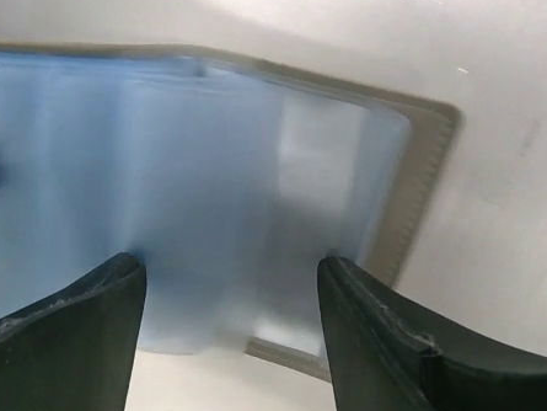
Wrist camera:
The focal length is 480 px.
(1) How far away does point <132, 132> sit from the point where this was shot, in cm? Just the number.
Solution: 12.0
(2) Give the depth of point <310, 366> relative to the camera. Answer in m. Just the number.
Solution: 0.190
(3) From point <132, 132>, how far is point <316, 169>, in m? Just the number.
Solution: 0.059
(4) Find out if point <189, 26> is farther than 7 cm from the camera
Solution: yep
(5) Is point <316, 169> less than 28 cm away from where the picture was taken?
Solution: yep
